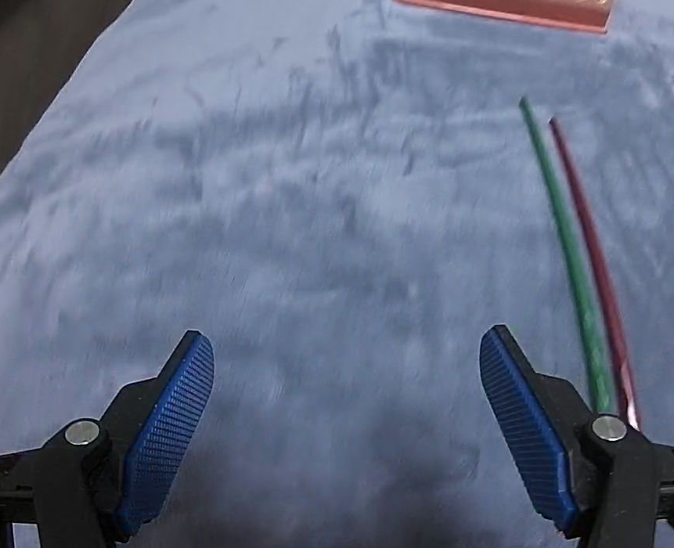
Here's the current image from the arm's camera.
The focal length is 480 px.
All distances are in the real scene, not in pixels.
Prompt: Quick check: how far is the spot at [384, 369] from the spot at [436, 142]? Answer in a sentence.
Response: The distance separating the spot at [384, 369] and the spot at [436, 142] is roughly 0.126 m.

Prompt: distance from camera to the spot at [436, 142]? Answer in a sentence.
Response: The spot at [436, 142] appears at a camera distance of 0.245 m.

Prompt: Check which of the spot at [384, 369] and the spot at [571, 169] is farther from the camera. Answer in a sentence.
Response: Checking the spot at [384, 369] against the spot at [571, 169], the farther from the camera turns out to be the spot at [571, 169].

